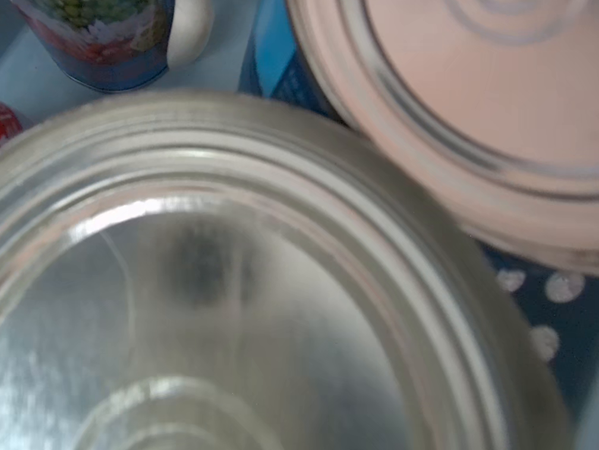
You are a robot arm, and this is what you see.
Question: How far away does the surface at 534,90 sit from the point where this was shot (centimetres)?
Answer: 6.8 cm

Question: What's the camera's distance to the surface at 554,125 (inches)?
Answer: 2.7 in

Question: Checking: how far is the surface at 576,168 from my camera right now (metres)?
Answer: 0.068 m

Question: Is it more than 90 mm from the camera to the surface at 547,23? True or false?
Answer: false

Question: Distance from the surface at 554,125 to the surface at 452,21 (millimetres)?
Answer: 20 mm

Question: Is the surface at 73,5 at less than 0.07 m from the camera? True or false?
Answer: false

